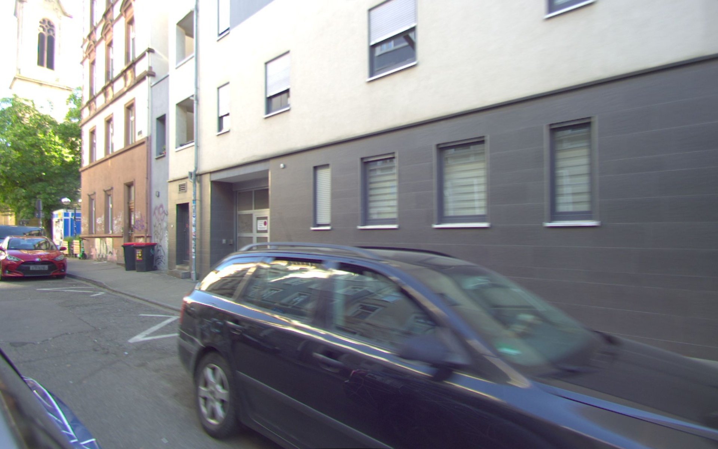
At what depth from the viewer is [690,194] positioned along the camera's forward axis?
419 centimetres

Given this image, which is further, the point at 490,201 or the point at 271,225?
the point at 271,225

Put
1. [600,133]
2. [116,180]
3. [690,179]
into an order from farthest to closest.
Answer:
[116,180] > [600,133] > [690,179]

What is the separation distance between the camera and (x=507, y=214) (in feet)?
18.2

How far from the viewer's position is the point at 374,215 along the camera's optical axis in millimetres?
7675

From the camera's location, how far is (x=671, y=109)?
4300 mm

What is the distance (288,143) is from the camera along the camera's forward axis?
9068 millimetres

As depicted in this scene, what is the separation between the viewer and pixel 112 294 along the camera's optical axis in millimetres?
10162

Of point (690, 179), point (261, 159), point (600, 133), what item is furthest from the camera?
point (261, 159)

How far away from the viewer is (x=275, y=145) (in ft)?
30.8

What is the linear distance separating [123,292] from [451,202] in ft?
29.2

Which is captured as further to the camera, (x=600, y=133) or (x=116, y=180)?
(x=116, y=180)

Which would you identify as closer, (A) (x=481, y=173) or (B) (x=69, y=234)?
(A) (x=481, y=173)

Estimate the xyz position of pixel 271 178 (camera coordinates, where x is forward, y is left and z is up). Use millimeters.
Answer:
(10720, 2362, 1248)

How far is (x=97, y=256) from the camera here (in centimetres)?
1947

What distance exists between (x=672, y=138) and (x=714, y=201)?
800 millimetres

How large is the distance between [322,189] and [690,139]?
20.0 ft

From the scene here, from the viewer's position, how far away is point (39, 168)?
28.4 metres

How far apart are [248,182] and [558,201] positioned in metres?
8.81

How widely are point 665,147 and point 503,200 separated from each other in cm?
192

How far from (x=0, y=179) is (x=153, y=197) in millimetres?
24277

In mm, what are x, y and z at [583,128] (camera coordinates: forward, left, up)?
(5211, -3212, 1284)

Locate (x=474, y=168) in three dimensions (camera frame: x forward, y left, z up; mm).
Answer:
(6244, -2029, 898)
